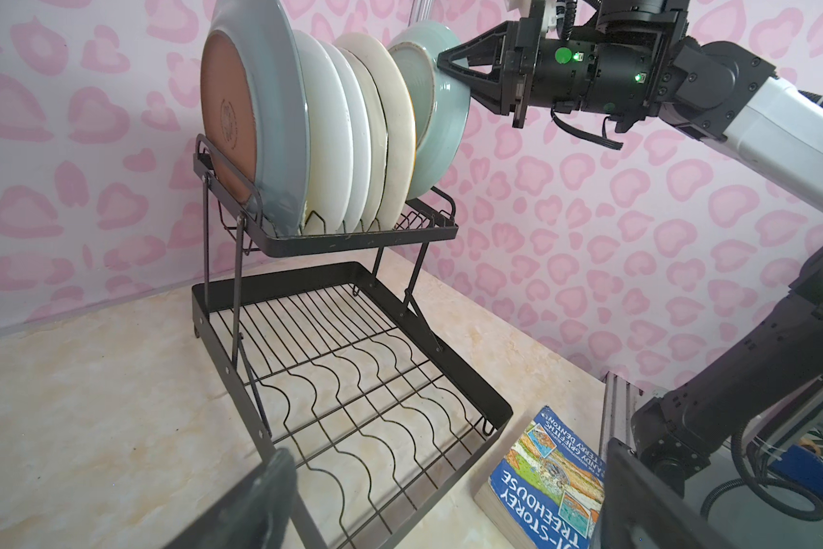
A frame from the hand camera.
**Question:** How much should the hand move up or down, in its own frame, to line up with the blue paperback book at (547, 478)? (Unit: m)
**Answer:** Down 0.332 metres.

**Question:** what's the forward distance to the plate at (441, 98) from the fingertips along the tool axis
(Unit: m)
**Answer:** 0.331 metres.

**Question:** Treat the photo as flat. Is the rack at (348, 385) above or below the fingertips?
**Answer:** Above.

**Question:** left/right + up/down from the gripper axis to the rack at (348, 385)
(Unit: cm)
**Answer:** Left 13.7 centimetres and down 24.6 centimetres.

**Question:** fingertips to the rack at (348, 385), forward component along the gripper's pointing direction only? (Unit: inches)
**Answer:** 11.6 inches.

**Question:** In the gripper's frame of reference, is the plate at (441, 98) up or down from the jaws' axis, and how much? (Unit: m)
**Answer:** Up 0.096 metres.

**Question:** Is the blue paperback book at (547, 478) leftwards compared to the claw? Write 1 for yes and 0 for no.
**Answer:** 0

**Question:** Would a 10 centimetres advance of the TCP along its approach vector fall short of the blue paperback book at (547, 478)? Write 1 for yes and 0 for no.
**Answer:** 1

